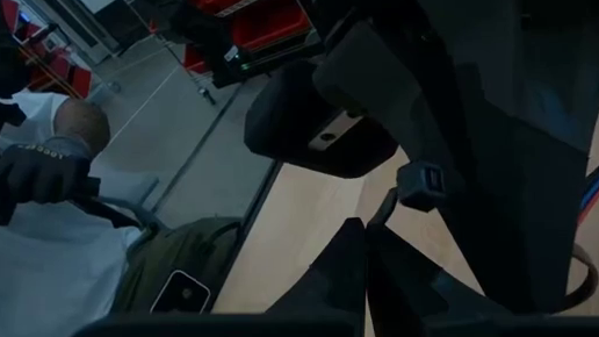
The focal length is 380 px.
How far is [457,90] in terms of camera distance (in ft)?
0.28

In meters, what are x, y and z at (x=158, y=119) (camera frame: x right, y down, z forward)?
(-1.207, -0.423, 3.350)

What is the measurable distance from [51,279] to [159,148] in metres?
2.24

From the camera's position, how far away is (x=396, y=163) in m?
0.34

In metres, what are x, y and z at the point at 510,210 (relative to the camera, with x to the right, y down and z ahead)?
(0.042, 0.008, 0.073)

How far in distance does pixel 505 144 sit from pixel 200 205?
1997mm

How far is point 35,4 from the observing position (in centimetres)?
448.4

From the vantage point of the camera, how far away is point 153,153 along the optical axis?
2.85 metres

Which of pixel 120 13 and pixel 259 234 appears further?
pixel 120 13

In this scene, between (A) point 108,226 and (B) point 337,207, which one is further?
(A) point 108,226

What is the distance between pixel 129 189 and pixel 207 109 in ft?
6.53

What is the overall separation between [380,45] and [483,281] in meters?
0.06

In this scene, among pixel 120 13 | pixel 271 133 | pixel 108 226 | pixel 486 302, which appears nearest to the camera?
pixel 486 302

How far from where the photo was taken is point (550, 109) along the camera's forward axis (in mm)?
75

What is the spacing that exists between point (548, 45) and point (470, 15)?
1.8 centimetres

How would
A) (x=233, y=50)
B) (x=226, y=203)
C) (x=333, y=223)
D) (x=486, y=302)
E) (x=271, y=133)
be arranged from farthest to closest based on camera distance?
(x=226, y=203), (x=233, y=50), (x=333, y=223), (x=271, y=133), (x=486, y=302)

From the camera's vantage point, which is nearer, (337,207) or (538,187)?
(538,187)

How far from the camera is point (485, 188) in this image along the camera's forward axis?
3.00 inches

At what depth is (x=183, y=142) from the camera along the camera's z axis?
267.4 cm

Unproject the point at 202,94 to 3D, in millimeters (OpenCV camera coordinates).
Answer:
(-744, -570, 2997)

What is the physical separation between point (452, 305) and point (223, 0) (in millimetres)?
2474

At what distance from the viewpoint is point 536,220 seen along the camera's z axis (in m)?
0.07

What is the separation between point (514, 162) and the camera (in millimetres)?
72
